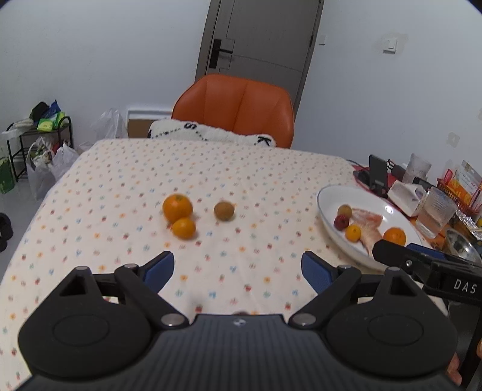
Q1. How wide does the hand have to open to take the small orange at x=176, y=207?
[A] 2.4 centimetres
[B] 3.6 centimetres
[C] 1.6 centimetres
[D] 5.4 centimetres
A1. [B] 3.6 centimetres

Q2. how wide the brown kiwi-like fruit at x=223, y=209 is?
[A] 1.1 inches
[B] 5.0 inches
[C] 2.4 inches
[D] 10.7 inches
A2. [A] 1.1 inches

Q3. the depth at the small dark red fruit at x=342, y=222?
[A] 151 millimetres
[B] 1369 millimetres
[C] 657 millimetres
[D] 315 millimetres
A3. [D] 315 millimetres

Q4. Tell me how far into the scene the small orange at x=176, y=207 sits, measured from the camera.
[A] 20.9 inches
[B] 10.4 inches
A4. [B] 10.4 inches

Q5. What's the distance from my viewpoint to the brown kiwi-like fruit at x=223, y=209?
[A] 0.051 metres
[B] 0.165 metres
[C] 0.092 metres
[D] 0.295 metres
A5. [D] 0.295 metres

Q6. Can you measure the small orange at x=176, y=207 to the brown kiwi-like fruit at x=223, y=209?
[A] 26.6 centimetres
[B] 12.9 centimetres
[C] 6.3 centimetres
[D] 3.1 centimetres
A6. [C] 6.3 centimetres

